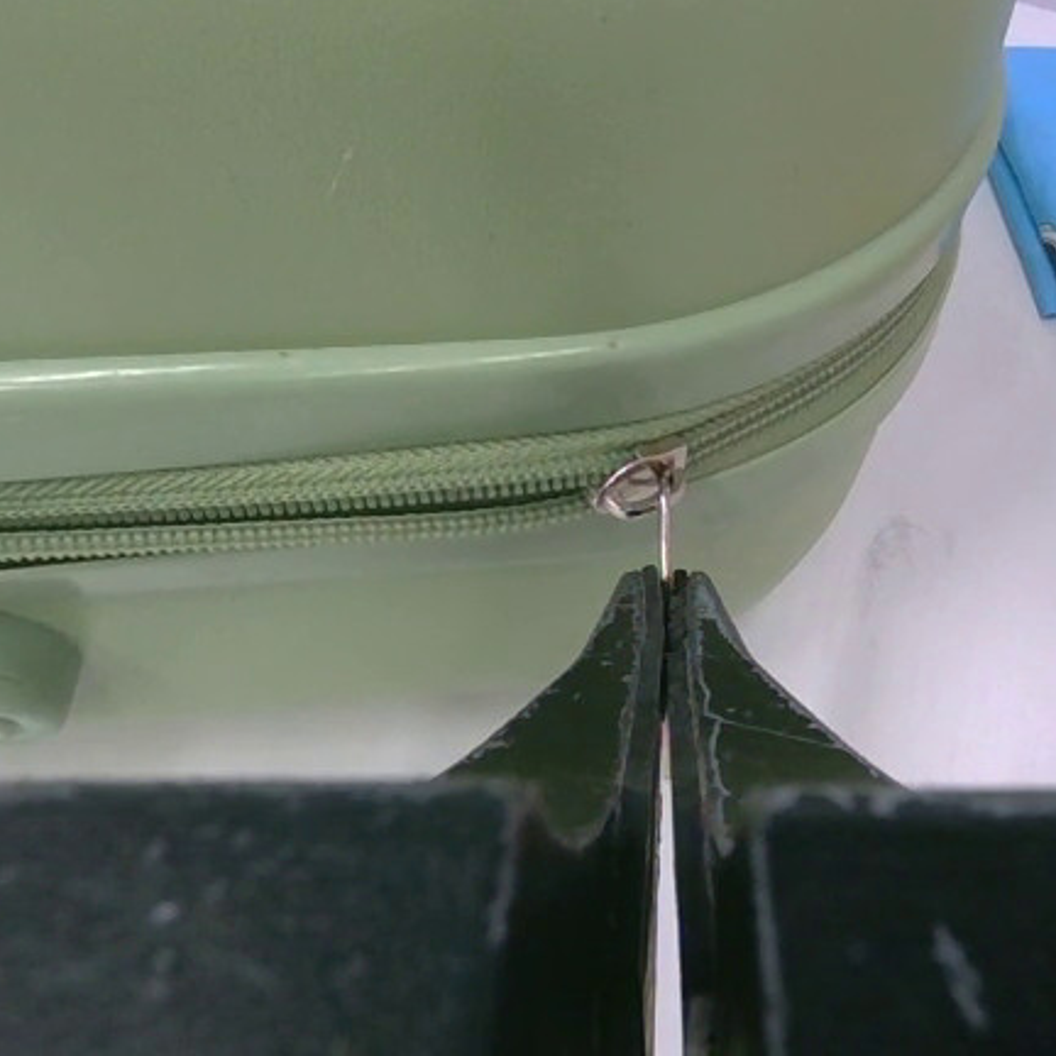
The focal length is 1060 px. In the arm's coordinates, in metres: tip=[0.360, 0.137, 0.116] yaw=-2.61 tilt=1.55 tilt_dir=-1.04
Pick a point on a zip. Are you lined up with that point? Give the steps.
Zip: pixel (480, 487)
Spot straight below the gripper: (623, 845)
Offset right in the image ≈ -0.028 m
Offset up in the image ≈ 0.010 m
Image right, in the arm's axes = (cos(yaw), sin(yaw)) = (cos(-2.61), sin(-2.61)) = (-0.862, -0.507)
Image up, in the arm's axes = (-sin(yaw), cos(yaw)) = (0.507, -0.862)
Move = offset right · image right + offset up · image up = -0.028 · (-0.862, -0.507) + 0.010 · (0.507, -0.862) = (0.029, 0.006) m
Target = tip + move = (0.360, 0.137) + (0.029, 0.006) = (0.389, 0.143) m
Distance to move = √(0.029² + 0.006²) = 0.030 m
Lined up (within 0.02 m)? 0.030 ≥ 0.02, so no
